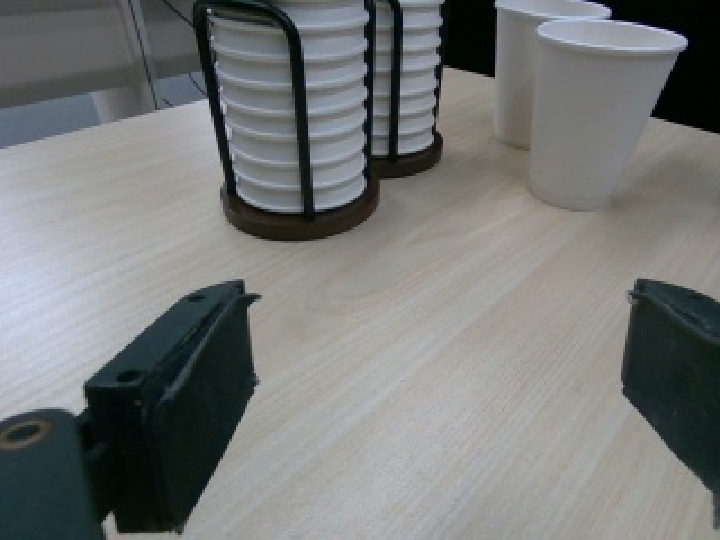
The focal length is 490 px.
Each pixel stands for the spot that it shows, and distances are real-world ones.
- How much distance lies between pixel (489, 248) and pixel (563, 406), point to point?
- 11.6 centimeters
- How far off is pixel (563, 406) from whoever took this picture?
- 20.1 centimeters
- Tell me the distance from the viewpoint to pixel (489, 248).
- 29.2 centimeters
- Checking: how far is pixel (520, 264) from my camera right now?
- 27.9 centimeters
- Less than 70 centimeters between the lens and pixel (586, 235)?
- Yes
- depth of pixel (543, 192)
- 33.2 centimeters
